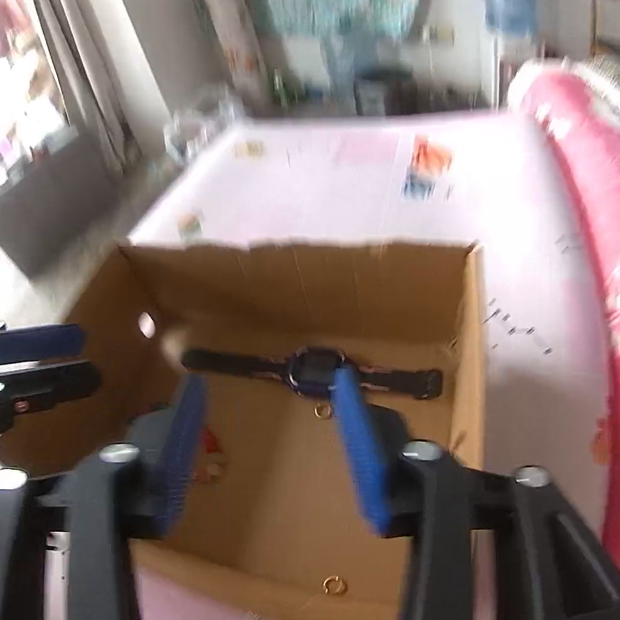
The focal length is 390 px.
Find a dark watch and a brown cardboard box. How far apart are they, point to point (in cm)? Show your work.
Dark watch: at (307, 371), depth ≈ 30.8 cm
Brown cardboard box: at (258, 540), depth ≈ 23.4 cm
Difference across the image ≈ 12.0 cm
Depth difference = 30.8 - 23.4 = 7.4 cm
Distance = sqrt(difference across the image^2 + depth difference^2) = sqrt(12.0^2 + 7.4^2) = 14.1 cm
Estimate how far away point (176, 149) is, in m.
1.614
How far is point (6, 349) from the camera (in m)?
0.165
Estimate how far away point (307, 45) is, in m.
1.707
